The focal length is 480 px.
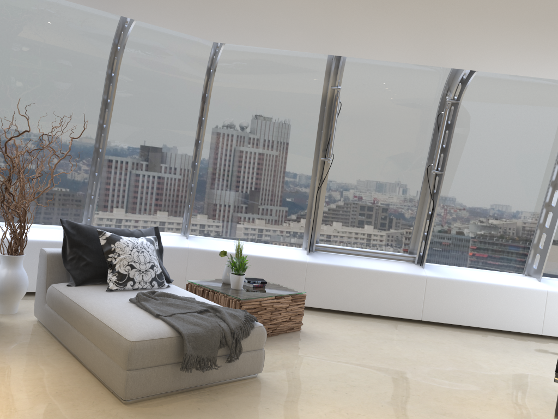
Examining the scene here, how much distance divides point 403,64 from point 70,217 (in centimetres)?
444

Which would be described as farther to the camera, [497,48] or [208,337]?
[497,48]

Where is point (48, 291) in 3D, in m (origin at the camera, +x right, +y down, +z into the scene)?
(-2.05, 0.73, 4.30)

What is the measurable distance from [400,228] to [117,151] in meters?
3.81

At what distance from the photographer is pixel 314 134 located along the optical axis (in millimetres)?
6245

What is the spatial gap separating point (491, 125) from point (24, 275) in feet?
18.3

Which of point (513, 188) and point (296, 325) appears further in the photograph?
point (513, 188)

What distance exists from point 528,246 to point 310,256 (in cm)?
296

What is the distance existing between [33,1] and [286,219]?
382cm

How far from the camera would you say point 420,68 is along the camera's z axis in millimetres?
5716

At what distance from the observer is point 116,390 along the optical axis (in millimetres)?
3130

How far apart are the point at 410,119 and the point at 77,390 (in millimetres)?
4787

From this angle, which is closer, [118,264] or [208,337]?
[208,337]

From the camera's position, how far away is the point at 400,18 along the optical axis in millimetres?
3737

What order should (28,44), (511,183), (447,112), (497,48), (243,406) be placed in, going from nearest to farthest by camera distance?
1. (243,406)
2. (497,48)
3. (28,44)
4. (447,112)
5. (511,183)

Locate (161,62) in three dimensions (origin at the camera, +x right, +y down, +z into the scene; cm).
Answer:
(-140, -174, 573)

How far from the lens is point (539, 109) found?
5.96 m

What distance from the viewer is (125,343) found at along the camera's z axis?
3.09 meters

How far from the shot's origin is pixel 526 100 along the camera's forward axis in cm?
590

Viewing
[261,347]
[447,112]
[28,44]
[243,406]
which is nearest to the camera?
[243,406]

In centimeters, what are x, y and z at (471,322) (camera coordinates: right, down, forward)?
(247, 144, 619)

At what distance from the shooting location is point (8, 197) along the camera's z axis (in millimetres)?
4444

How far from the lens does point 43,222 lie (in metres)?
5.83
